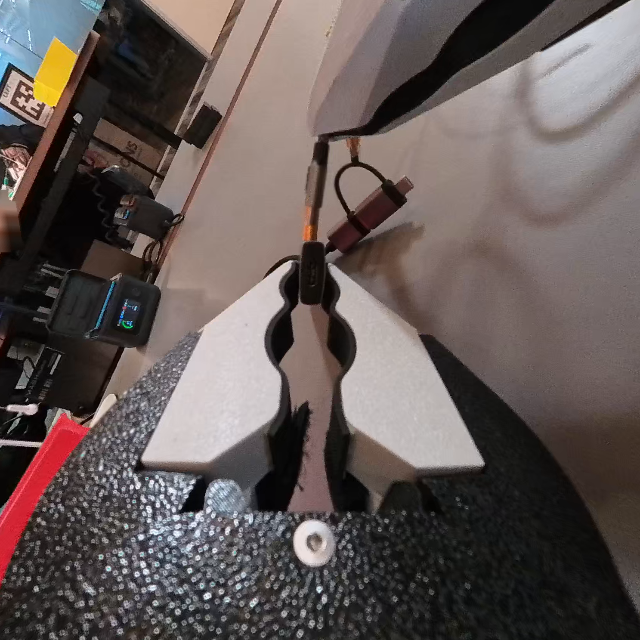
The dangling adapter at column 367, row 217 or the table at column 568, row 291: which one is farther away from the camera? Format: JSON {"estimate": "dangling adapter"}
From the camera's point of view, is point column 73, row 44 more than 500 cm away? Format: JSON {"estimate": false}
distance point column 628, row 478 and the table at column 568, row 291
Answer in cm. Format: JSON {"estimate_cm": 6.1}
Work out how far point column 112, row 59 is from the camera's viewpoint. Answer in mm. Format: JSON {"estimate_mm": 2980}
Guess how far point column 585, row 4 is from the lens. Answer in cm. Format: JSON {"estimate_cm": 7.9}
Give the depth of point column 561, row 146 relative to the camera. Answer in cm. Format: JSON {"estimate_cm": 14.5}
